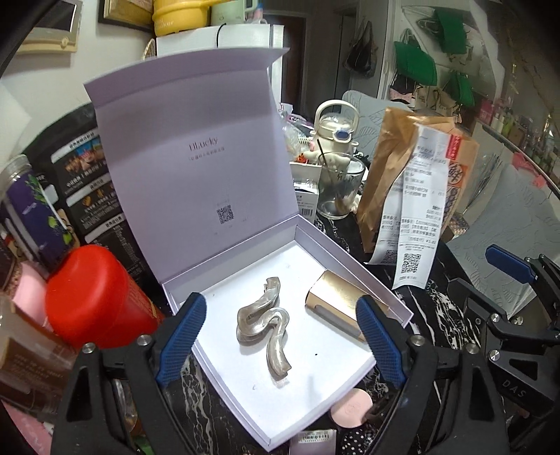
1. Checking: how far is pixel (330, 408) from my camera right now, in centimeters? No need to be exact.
17
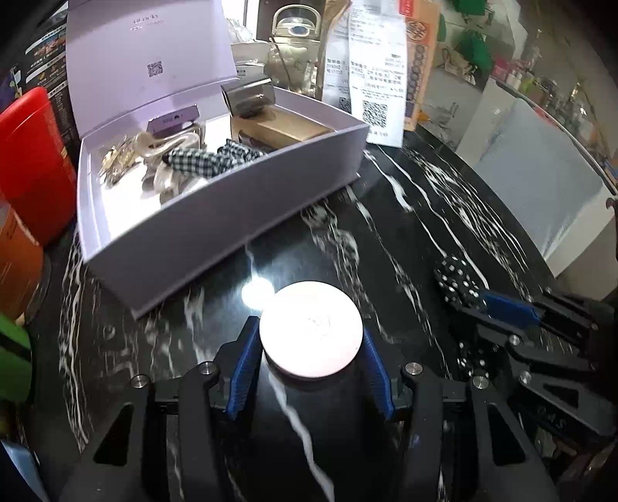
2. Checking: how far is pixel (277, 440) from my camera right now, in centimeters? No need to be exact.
9
